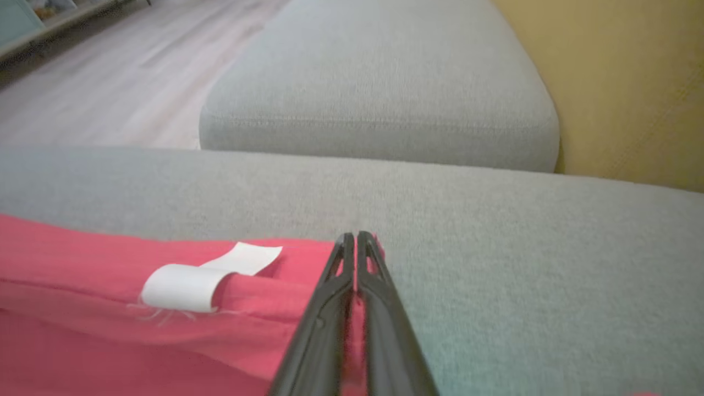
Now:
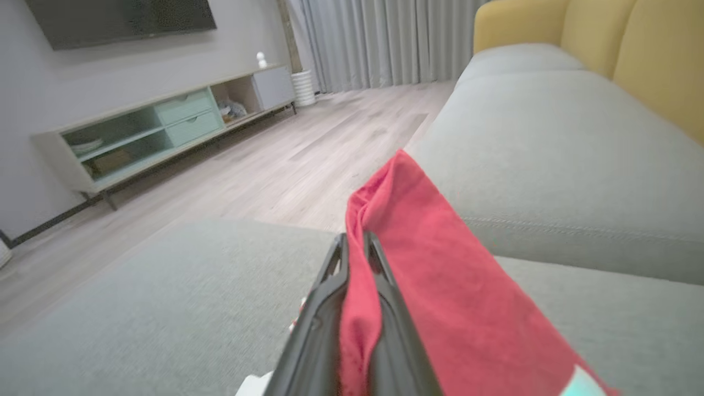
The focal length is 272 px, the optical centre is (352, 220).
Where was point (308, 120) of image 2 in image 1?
[167, 12]
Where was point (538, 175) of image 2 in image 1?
[347, 66]
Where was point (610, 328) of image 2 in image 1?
[323, 209]
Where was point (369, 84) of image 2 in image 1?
out of view
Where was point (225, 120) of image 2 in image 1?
[42, 15]
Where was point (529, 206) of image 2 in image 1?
[330, 100]
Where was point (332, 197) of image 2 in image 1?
[193, 111]
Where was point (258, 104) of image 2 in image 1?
out of view
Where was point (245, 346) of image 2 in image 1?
out of view
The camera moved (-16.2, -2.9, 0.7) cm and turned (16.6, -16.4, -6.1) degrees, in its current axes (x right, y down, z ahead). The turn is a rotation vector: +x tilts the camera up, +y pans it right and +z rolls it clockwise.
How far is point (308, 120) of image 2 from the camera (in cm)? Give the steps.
Same point in image 1: (167, 12)
Lens distortion: too large to triangulate
Depth ≈ 257.4 cm
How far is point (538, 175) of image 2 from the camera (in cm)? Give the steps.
Same point in image 1: (347, 66)
Lens distortion: small
Corrected for the turn = (347, 66) rotated by (-16.6, 16.4, 6.1) degrees = (435, 158)
Shift in x = 435 - 538 = -103 px
Pixels from centre = 435 - 352 = 83 px
Depth = (focal length · move right - pixels from centre · move ahead) / shift = (272 · (-16.2) - 83 · 0.7) / (-103) = (-4406.4 - 58.1) / (-103) = -4464.5 / (-103) = 43.3 cm
